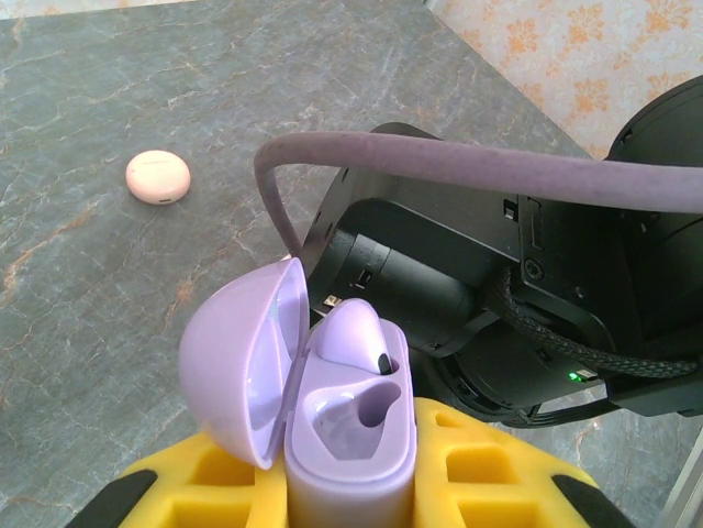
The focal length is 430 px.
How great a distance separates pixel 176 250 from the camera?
34.1 cm

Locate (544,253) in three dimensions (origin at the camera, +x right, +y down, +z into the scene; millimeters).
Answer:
(59, -3, 128)

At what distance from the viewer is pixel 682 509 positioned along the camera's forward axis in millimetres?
351

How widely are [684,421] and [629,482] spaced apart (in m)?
0.102

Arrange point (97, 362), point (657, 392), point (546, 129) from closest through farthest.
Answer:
point (657, 392), point (97, 362), point (546, 129)

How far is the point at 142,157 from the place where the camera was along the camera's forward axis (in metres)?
0.353

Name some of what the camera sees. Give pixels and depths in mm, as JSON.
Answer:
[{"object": "lavender charging case", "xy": [352, 446], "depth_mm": 68}]

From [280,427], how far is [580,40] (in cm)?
71.8

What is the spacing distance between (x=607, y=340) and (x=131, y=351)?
281mm

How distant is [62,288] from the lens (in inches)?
11.82

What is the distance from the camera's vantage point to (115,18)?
46.3 cm

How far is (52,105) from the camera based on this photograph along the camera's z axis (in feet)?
1.244

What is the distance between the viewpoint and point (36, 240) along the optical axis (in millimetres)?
313

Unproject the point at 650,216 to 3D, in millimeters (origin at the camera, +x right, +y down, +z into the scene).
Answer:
(87, -14, 123)

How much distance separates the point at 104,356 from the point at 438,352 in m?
0.235

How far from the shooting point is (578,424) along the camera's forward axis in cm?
36.5

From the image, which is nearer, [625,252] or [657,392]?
[657,392]

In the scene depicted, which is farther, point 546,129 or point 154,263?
point 546,129
